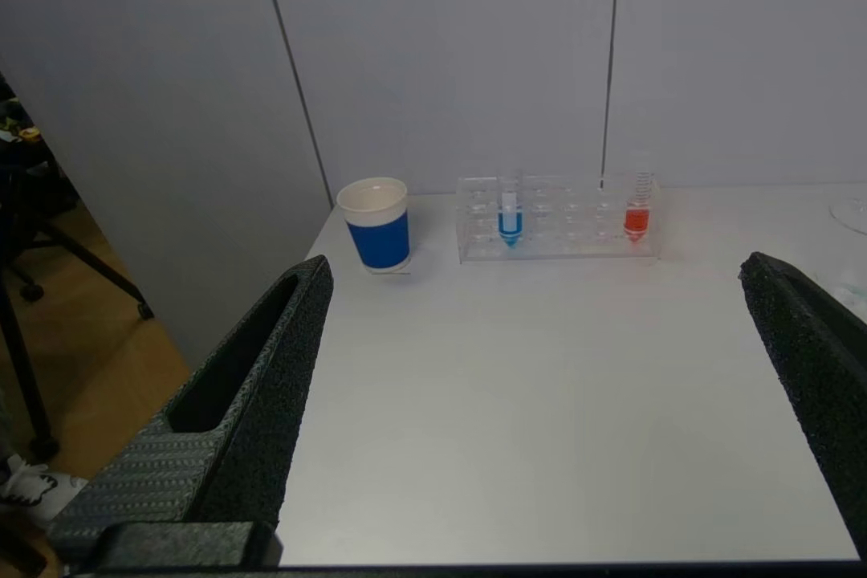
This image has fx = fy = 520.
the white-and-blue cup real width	65 millimeters.
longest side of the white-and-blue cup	110 millimeters.
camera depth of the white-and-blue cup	607 millimeters.
